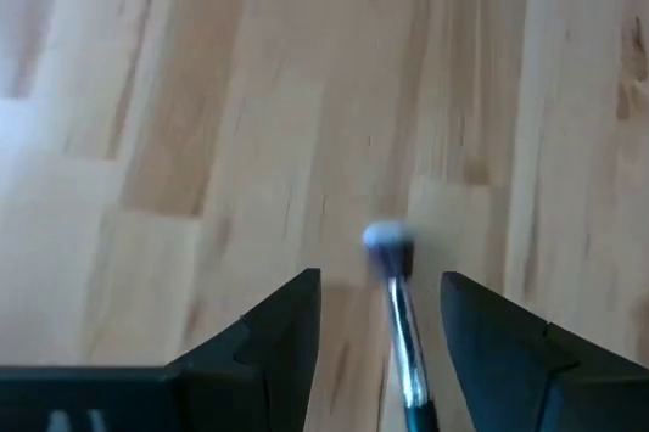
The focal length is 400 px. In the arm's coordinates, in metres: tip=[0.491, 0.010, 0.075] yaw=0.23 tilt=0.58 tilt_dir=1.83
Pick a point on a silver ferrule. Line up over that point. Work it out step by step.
Silver ferrule: pixel (407, 347)
Spot straight below the gripper: (380, 300)
Error right in the picture ≈ 0.010 m
Error up in the picture ≈ -0.018 m
Picture right, in the arm's axes = (cos(yaw), sin(yaw)) = (cos(0.23), sin(0.23)) = (0.974, 0.228)
Picture up, in the arm's axes = (-sin(yaw), cos(yaw)) = (-0.228, 0.974)
Move = error right · picture right + error up · picture up = 0.010 · (0.974, 0.228) + (-0.018) · (-0.228, 0.974) = (0.014, -0.015) m
Target = tip + move = (0.491, 0.010) + (0.014, -0.015) = (0.505, -0.005) m
Length of the move = √(0.014² + (-0.015)²) = 0.021 m
Lined up to begin with (within 0.02 m)? 0.021 ≥ 0.02, so no
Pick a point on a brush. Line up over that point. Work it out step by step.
Brush: pixel (389, 237)
Spot straight below the gripper: (380, 300)
Error right in the picture ≈ 0.004 m
Error up in the picture ≈ 0.025 m
Picture right, in the arm's axes = (cos(yaw), sin(yaw)) = (cos(0.23), sin(0.23)) = (0.974, 0.228)
Picture up, in the arm's axes = (-sin(yaw), cos(yaw)) = (-0.228, 0.974)
Move = error right · picture right + error up · picture up = 0.004 · (0.974, 0.228) + 0.025 · (-0.228, 0.974) = (-0.002, 0.025) m
Target = tip + move = (0.491, 0.010) + (-0.002, 0.025) = (0.489, 0.035) m
Length of the move = √((-0.002)² + 0.025²) = 0.025 m
Lined up to begin with (within 0.02 m)? 0.025 ≥ 0.02, so no
